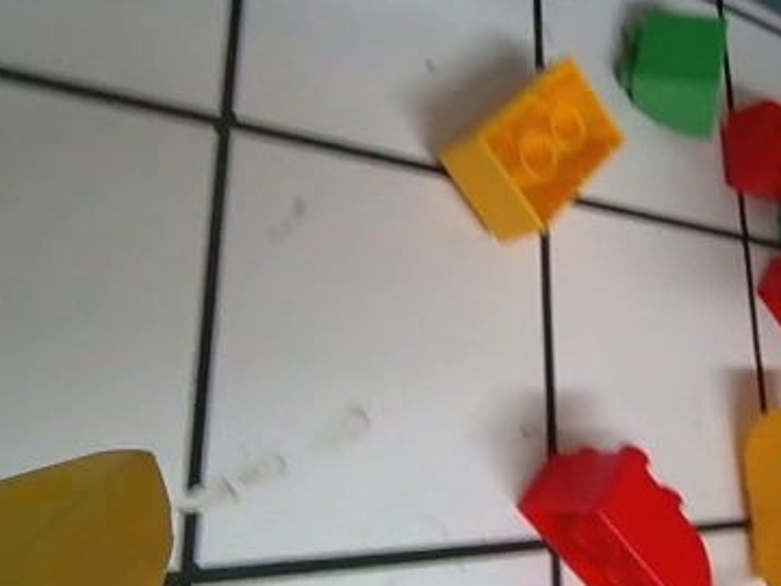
Q: Compared to the yellow lego at (x=526, y=166), is the red lego at (x=612, y=524) down or up on screen?
A: down
Q: Is the red lego at (x=612, y=524) to be moved right or left in the image to line up with the gripper, which stays still?
A: left
Q: which direction does the yellow lego at (x=526, y=166) have to move sideways to be centered in the pic?
A: left
